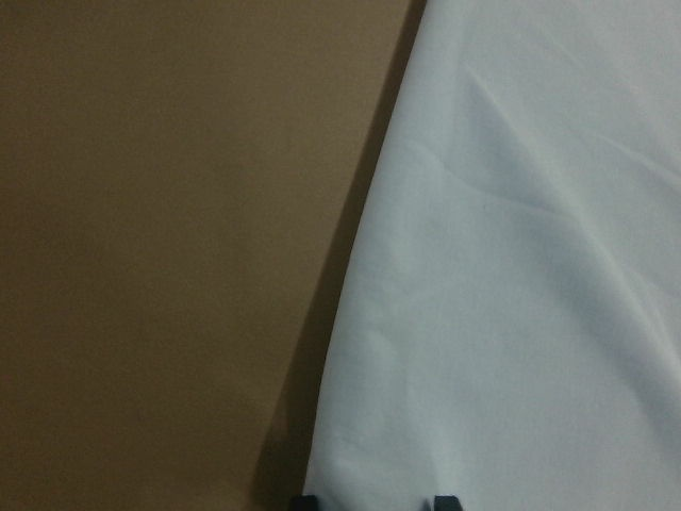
From where the picture was taken, the surface at (545, 494) is about 0.208m away.
The estimated depth of the surface at (53, 489) from the camera is 0.141m.
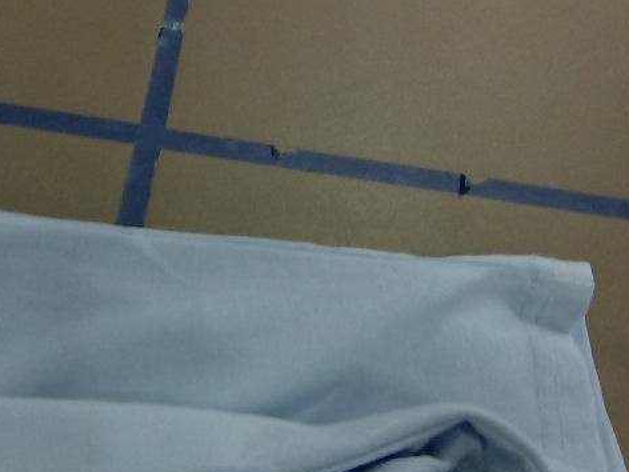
From where the picture was taken, the surface at (559, 216) is about 0.256m away.
The estimated depth of the surface at (189, 422) from the camera is 0.175m.
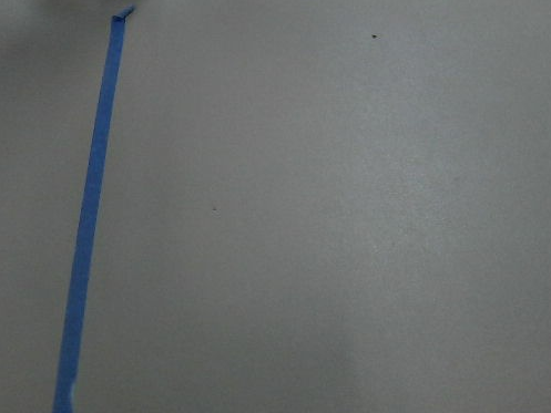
From where the picture was taken, the surface at (125, 152) is about 0.333m away.
The estimated depth of the surface at (292, 334) from the camera is 0.278m.
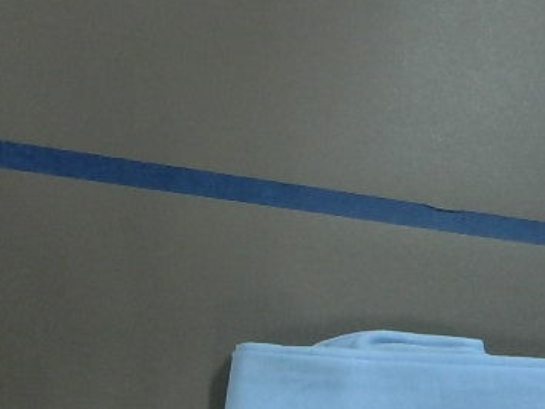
From where the picture was taken, the surface at (363, 143) is about 0.281m away.
The estimated depth of the surface at (88, 284) from the camera is 0.250m.
